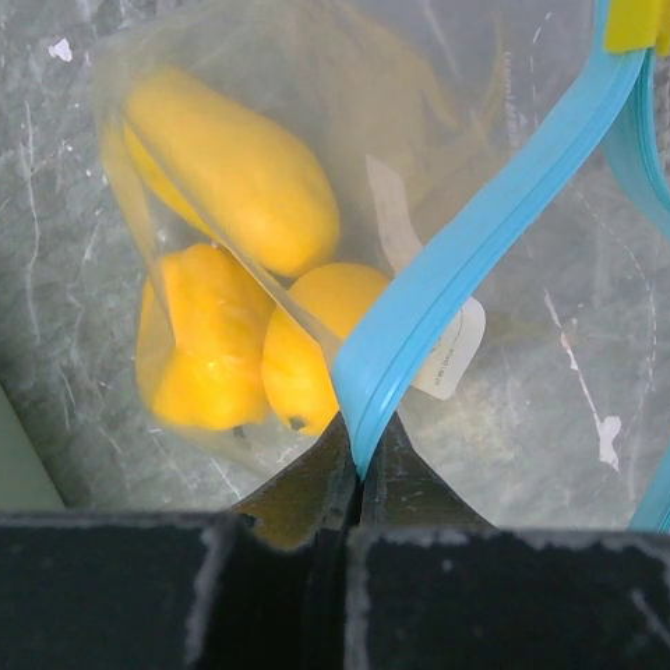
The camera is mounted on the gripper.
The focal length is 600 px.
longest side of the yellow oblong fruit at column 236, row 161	12.1 cm
